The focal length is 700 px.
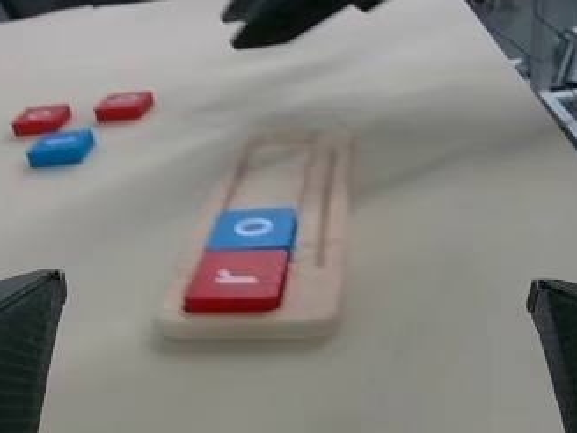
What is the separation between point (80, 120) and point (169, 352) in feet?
0.834

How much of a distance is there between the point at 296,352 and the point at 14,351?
5.03 inches

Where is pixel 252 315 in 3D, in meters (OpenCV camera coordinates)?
(-0.011, 0.030, 0.208)

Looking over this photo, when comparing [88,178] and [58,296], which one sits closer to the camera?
[58,296]

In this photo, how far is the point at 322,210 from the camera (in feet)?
0.870

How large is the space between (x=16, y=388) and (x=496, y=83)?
1.119ft

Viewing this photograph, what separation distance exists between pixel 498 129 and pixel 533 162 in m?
0.036

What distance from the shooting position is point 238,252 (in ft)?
0.762

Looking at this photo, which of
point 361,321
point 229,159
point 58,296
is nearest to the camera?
point 58,296

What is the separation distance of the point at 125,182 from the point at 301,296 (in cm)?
14.9

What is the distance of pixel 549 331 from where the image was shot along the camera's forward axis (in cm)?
9.9

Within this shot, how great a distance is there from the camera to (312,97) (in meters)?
0.391

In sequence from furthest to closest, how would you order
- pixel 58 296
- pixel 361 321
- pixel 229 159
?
pixel 229 159
pixel 361 321
pixel 58 296

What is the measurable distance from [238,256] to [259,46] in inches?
7.46

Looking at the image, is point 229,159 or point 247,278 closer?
point 247,278

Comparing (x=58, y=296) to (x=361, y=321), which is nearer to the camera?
(x=58, y=296)

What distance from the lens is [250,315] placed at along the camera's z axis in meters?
0.208

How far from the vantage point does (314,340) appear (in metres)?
0.205

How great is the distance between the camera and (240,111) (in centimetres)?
38.9

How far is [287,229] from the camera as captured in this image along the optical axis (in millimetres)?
242

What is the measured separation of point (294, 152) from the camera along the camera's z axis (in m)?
0.317

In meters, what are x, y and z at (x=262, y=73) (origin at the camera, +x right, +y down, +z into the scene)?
(-0.017, -0.092, 0.452)

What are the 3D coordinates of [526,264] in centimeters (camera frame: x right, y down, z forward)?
(7.8, 1.6, 23.1)
